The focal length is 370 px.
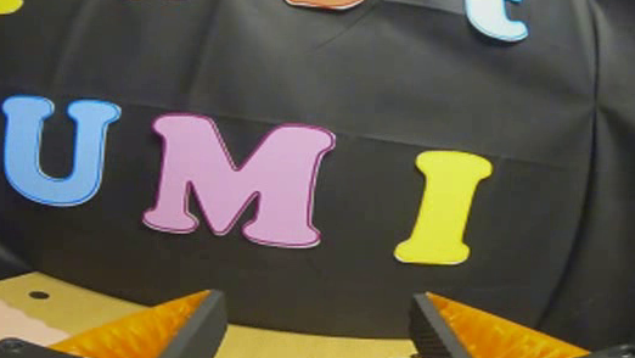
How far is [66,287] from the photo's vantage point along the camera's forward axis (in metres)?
0.791

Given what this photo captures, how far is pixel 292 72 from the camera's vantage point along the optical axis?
722 mm

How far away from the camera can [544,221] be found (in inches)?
29.28

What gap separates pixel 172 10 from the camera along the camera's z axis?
0.711 meters

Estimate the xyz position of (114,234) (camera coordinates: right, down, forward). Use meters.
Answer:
(-0.470, 0.148, 0.751)

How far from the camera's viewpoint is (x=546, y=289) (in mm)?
754

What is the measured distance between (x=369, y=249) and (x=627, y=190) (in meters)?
0.727

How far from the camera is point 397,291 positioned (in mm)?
762

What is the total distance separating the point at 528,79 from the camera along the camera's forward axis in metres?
0.723

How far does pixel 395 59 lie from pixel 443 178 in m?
0.299

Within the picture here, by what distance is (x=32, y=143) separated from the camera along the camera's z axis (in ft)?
2.235

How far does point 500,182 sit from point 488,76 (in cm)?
26.7

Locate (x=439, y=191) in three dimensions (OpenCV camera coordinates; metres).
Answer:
(0.253, 0.031, 0.738)

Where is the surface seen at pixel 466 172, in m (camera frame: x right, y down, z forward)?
(0.315, -0.015, 0.736)

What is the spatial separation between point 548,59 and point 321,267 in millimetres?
778

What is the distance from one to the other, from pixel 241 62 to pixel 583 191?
88.4 cm

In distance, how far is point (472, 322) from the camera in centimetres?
11.3

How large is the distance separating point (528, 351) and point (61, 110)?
3.166ft
